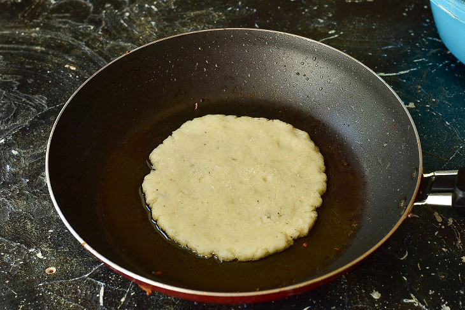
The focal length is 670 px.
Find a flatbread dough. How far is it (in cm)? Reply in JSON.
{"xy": [235, 185], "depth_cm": 48.0}
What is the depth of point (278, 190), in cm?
47.8
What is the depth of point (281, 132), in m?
0.52
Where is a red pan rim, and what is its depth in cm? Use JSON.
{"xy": [234, 295], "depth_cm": 37.7}
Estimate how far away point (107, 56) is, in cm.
59.1
